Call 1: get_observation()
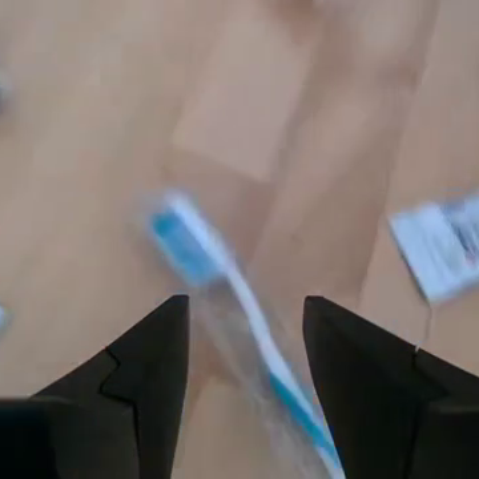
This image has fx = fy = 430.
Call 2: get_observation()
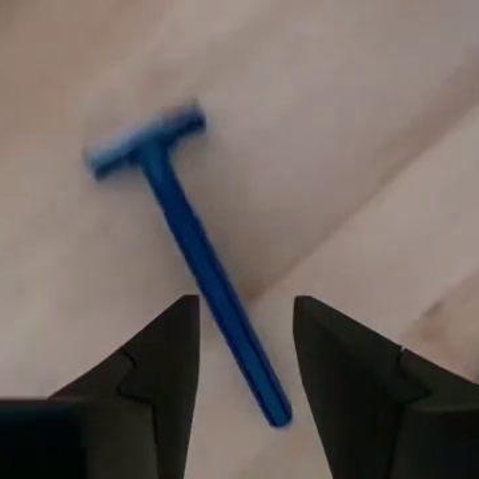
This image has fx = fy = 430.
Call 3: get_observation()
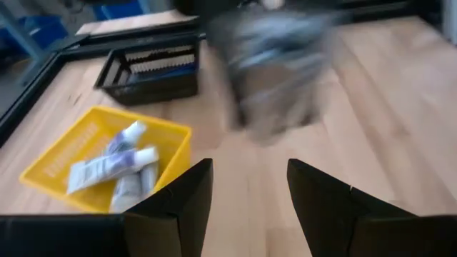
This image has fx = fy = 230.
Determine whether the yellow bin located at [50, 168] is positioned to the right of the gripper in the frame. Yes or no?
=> No
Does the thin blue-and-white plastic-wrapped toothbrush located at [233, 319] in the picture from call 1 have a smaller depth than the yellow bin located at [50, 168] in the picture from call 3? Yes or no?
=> Yes
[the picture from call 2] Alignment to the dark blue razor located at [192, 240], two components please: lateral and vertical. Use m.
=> Left by 0.016 m; up by 0.010 m
